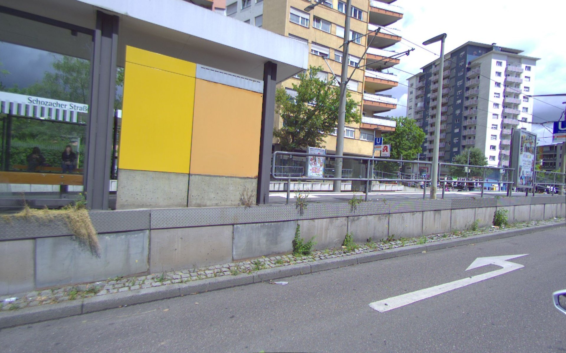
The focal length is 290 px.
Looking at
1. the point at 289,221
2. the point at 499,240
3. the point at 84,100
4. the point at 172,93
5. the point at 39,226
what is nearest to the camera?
the point at 39,226

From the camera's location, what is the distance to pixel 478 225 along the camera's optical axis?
8211 millimetres

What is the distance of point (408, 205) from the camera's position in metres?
6.76

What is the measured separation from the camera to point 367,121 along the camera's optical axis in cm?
3583

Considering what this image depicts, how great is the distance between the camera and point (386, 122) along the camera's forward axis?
3658cm

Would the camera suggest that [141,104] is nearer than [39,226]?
No

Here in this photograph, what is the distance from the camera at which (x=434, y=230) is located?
7.28 metres

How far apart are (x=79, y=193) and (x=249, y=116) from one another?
2.52m

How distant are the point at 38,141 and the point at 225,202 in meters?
22.1

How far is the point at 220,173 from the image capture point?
4.46 meters

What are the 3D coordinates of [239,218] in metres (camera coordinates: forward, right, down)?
(4.60, -0.72, 0.60)

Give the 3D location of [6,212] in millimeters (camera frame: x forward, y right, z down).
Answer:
(3204, -3080, 365)

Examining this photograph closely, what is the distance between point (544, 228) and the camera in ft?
29.4

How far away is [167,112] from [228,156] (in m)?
1.05

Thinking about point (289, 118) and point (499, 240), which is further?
point (289, 118)

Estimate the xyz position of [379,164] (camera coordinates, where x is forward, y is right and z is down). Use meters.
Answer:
(48.46, 15.71, -2.30)

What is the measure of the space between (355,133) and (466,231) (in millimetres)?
29188

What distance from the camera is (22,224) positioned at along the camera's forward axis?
128 inches

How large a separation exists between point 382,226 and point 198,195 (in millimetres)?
4041

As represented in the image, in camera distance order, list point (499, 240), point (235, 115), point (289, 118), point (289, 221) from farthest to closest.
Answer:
point (289, 118), point (499, 240), point (289, 221), point (235, 115)

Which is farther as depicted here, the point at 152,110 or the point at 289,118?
the point at 289,118

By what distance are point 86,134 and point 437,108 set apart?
7442 mm

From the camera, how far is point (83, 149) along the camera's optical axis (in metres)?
3.58
